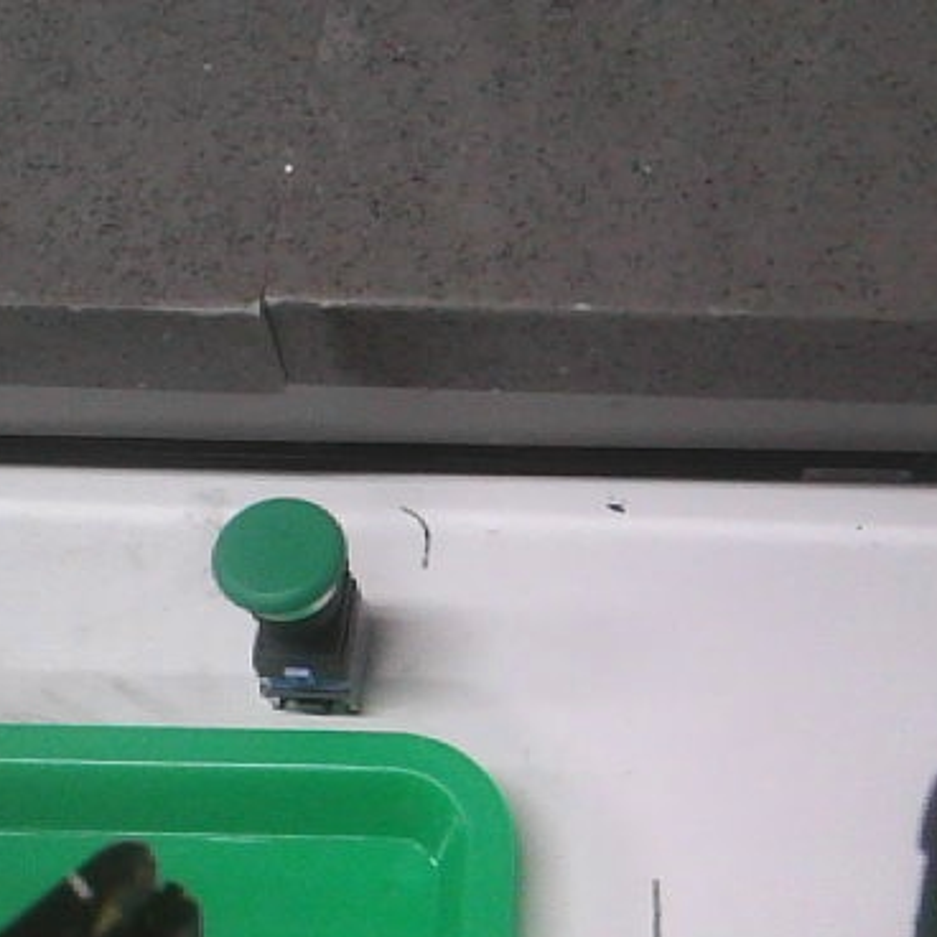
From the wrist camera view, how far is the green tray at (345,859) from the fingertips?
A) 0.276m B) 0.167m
A) 0.276m
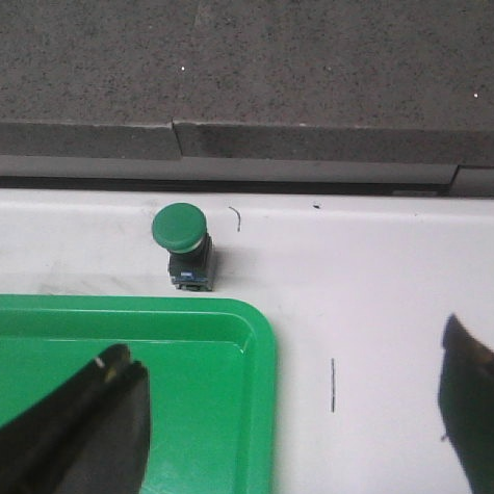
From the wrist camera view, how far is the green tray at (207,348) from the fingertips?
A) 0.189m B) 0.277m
B) 0.277m
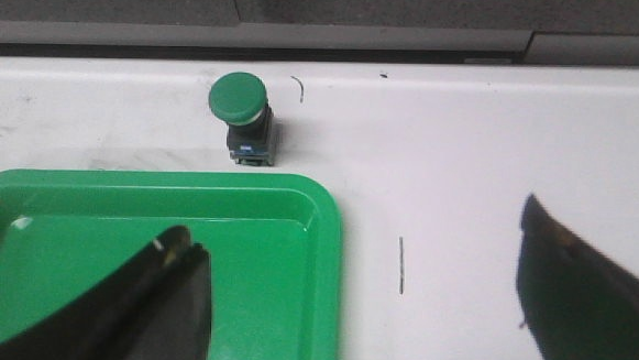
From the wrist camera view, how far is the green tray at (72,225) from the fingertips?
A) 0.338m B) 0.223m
A) 0.338m
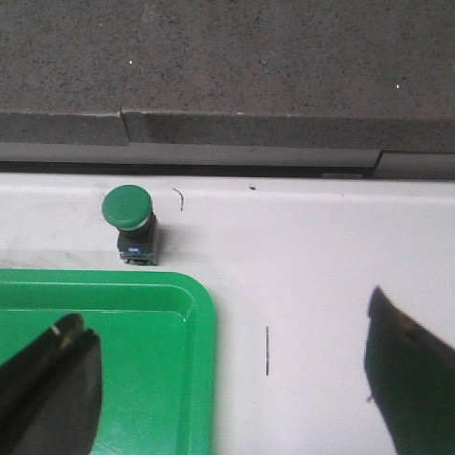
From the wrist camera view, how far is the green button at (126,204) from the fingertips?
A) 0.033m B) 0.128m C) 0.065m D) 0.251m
D) 0.251m
